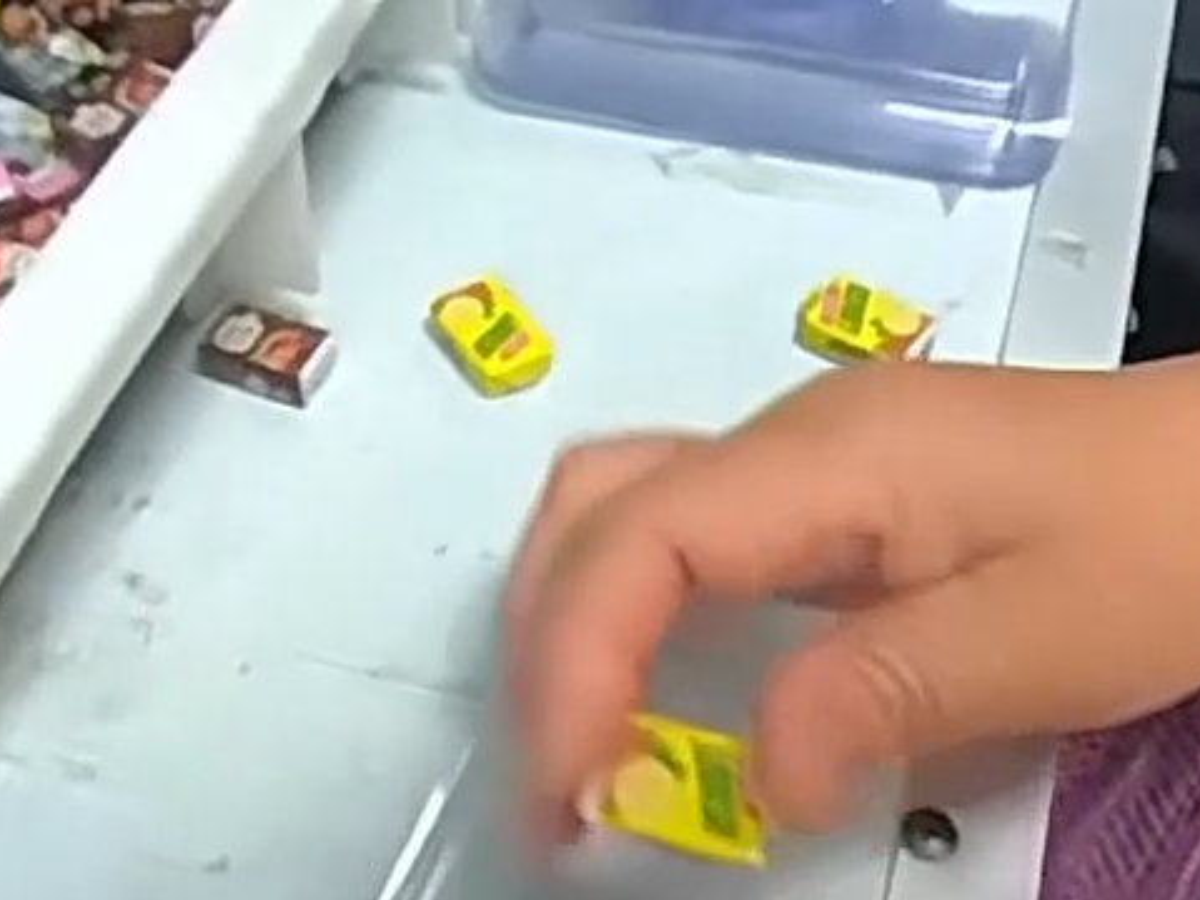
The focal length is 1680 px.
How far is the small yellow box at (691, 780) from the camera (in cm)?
23.7
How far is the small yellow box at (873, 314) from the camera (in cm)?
36.1
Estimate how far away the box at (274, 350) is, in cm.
35.2
